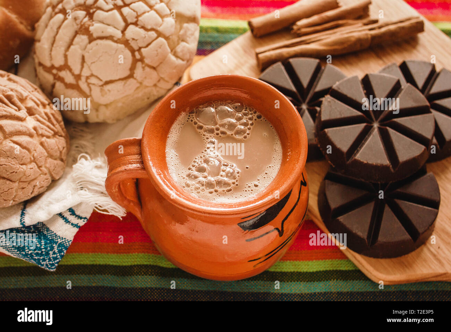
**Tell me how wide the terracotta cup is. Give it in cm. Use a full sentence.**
From the image, the width of the terracotta cup is estimated at 12.2 cm.

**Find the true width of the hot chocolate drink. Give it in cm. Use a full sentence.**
In reality, the hot chocolate drink is 7.1 cm wide.

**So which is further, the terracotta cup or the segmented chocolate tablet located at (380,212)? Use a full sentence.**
Given the terracotta cup and the segmented chocolate tablet located at (380,212), the farther one from the lens is the segmented chocolate tablet.

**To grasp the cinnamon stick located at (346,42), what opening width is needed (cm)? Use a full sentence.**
To grasp the cinnamon stick located at (346,42), the gripper must open about 1.6 cm.

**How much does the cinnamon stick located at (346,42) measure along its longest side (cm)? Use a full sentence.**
The maximum extent of the cinnamon stick located at (346,42) is roughly 13.9 cm.

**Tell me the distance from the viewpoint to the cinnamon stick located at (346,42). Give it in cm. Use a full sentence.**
The cinnamon stick located at (346,42) lies at roughly 43.5 cm from the camera.

